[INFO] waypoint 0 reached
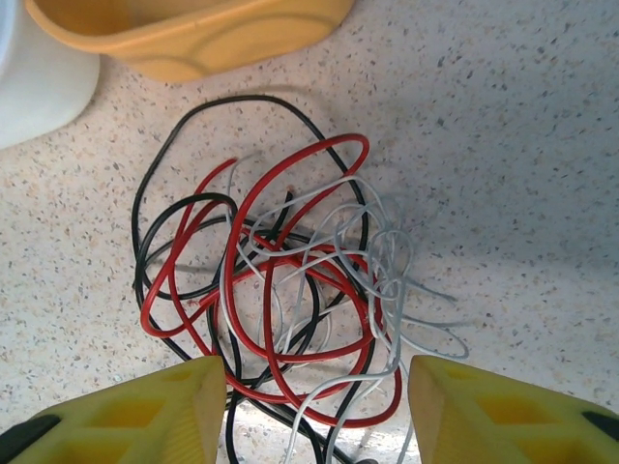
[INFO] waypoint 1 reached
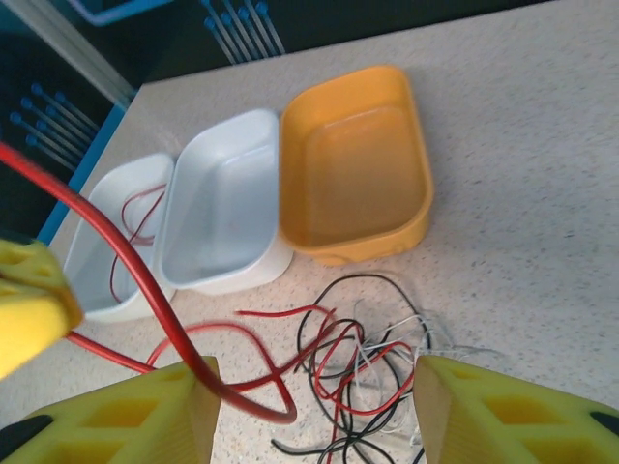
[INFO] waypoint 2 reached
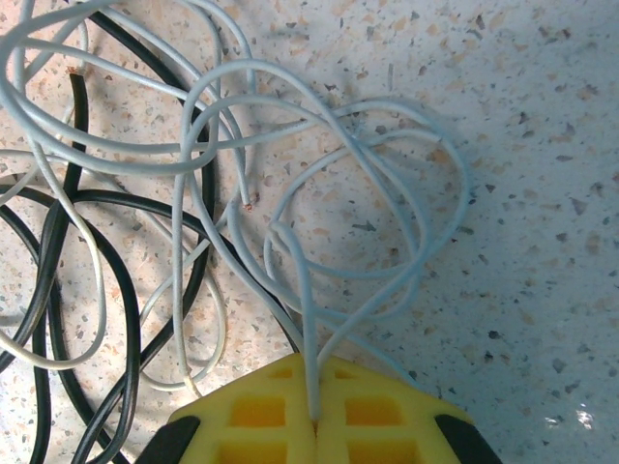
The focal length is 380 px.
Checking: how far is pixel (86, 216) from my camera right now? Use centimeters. 11.3
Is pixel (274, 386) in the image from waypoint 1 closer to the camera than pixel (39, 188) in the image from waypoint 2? nope
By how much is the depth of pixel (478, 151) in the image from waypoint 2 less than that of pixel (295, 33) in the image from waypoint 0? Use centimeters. 10.2
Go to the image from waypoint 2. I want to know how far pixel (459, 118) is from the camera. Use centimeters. 8.2
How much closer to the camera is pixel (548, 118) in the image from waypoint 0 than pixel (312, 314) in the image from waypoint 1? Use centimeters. 22.5
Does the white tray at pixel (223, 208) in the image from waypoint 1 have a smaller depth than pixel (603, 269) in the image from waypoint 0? nope
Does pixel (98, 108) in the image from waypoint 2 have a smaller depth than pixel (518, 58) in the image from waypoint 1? yep
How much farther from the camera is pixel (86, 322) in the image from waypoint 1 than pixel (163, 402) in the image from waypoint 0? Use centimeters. 47.5
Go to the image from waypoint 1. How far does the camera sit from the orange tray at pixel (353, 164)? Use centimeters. 48.2
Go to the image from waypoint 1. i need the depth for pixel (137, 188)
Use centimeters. 61.3
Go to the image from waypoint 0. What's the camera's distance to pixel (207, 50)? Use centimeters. 17.8
